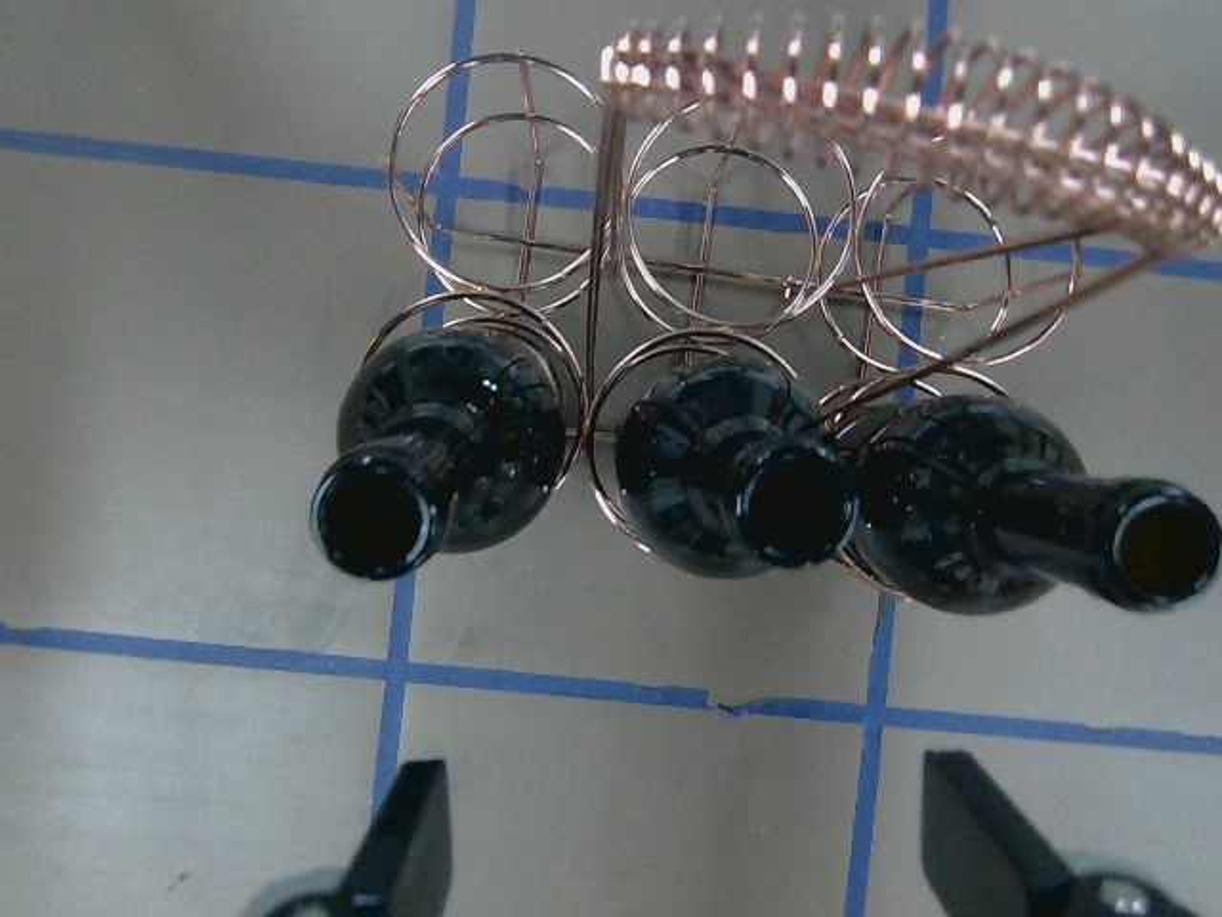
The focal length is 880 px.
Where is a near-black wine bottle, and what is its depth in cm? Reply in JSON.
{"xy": [451, 419], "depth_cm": 22.9}
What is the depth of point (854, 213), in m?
0.436
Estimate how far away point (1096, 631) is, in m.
0.442
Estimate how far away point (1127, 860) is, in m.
0.442
